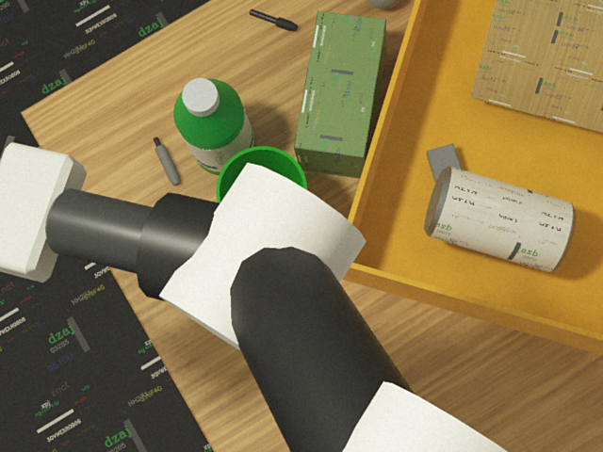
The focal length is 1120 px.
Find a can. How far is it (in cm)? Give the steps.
Location: (500, 219)
Opposite edges: (431, 198), (571, 241)
Span in the image = sqrt((571 - 431)**2 + (241 - 198)**2) = 146 px
Actual span ~ 12.8 cm
Distance from the camera = focal length * actual span / span in the image = 1120 * 12.8 / 146 = 98.2 cm
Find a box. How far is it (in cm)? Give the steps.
Location: (341, 94)
Opposite edges: (328, 173), (354, 15)
Span in the image = sqrt((354 - 328)**2 + (173 - 15)**2) = 160 px
Actual span ~ 14.9 cm
Distance from the camera = focal length * actual span / span in the image = 1120 * 14.9 / 160 = 104.3 cm
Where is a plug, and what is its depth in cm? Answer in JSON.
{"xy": [276, 21], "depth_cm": 110.5}
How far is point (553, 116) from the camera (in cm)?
103.4
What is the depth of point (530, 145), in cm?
106.2
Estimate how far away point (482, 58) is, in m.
1.009
